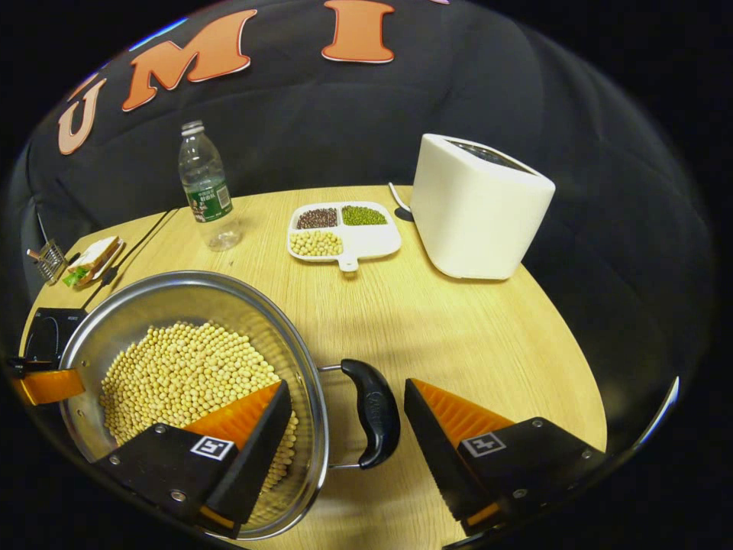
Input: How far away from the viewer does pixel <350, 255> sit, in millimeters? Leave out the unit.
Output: 283
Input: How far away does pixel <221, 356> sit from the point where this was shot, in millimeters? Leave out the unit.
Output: 174
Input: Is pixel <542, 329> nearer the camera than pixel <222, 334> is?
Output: No.
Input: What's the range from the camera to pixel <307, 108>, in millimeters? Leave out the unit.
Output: 394
